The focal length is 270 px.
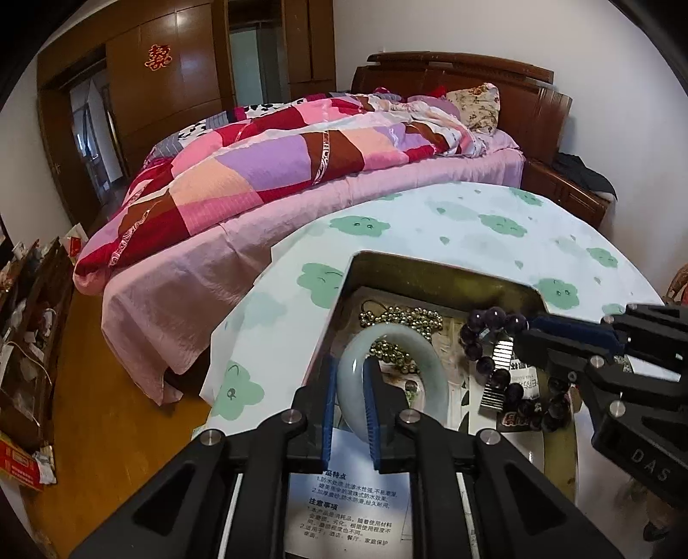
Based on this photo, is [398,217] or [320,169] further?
[320,169]

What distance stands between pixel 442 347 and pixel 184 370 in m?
0.77

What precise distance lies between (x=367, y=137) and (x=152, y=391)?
1.11 metres

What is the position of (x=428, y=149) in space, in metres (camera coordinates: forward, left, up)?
(0.895, -0.320, 0.578)

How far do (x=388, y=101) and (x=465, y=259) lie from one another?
147.0 cm

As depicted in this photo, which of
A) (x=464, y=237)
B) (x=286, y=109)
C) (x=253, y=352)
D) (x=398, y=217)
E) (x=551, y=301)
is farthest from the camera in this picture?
(x=286, y=109)

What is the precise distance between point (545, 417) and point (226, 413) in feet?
0.66

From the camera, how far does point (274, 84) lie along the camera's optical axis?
7.970 ft

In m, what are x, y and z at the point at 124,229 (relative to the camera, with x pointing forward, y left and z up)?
(0.496, 0.586, 0.177)

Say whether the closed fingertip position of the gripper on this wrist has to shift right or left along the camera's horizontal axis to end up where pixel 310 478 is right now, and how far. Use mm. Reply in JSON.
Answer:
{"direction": "left", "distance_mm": 19}

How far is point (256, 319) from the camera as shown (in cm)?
19.9

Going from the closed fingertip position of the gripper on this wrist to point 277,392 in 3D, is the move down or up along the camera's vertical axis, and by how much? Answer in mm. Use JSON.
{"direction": "down", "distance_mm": 26}

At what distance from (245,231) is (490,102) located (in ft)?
5.08

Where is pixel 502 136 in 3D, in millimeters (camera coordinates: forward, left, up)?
(1108, -883, 906)

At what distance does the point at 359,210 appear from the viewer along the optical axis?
1.028 feet

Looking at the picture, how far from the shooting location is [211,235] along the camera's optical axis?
57.6 cm

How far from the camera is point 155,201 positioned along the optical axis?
55.7 centimetres

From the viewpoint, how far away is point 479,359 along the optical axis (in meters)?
0.16

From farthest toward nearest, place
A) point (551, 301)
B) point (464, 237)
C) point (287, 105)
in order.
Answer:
1. point (287, 105)
2. point (464, 237)
3. point (551, 301)

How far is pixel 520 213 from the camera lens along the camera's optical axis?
0.31 metres

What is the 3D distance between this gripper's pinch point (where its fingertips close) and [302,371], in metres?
0.05

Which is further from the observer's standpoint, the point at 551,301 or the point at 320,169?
the point at 320,169

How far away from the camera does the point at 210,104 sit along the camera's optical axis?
2007 millimetres

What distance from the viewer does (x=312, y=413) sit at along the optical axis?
8.2 cm

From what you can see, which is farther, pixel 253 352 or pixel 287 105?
pixel 287 105

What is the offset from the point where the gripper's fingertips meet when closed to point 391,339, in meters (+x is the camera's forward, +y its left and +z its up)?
(0.006, -0.024, 0.012)

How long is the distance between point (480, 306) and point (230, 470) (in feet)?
0.66
